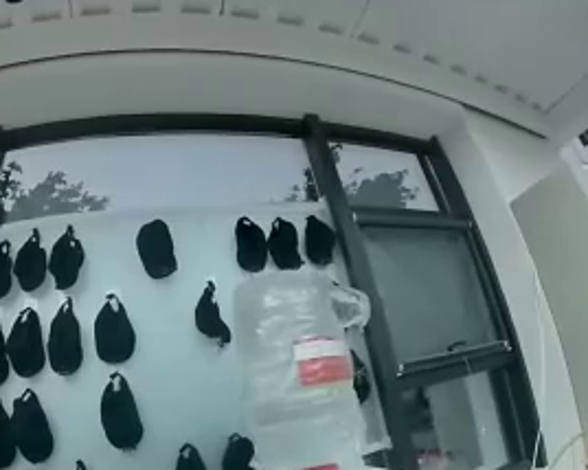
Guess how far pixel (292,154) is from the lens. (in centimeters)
Around 184.8 centimeters.
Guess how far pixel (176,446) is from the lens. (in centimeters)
Around 94.8 centimeters.
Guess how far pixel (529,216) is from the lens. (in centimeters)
Around 157.6 centimeters.
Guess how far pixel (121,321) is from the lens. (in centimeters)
Around 110.7 centimeters.
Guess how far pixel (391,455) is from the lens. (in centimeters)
Around 110.7 centimeters.
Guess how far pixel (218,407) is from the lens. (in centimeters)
Around 106.5 centimeters.
